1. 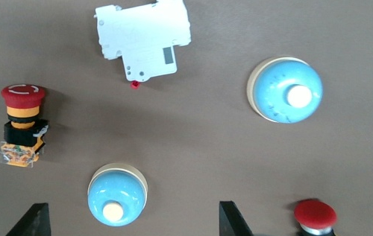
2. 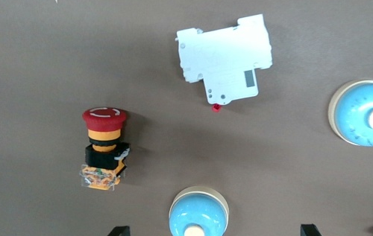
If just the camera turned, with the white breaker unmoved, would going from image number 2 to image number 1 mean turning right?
yes
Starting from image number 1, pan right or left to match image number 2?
left
